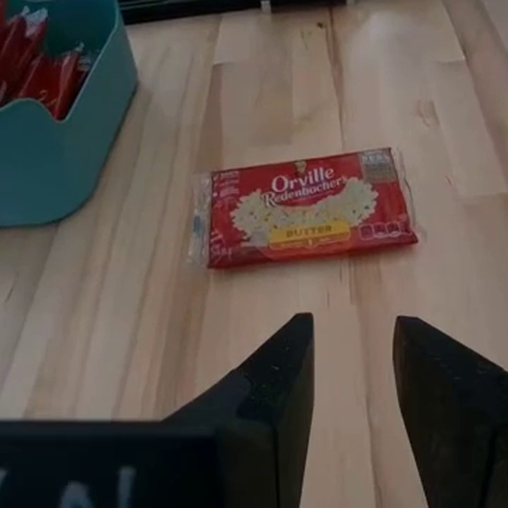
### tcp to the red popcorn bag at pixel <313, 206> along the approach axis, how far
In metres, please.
0.26

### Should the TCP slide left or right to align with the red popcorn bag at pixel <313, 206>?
left

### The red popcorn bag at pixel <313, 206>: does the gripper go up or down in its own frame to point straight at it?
down

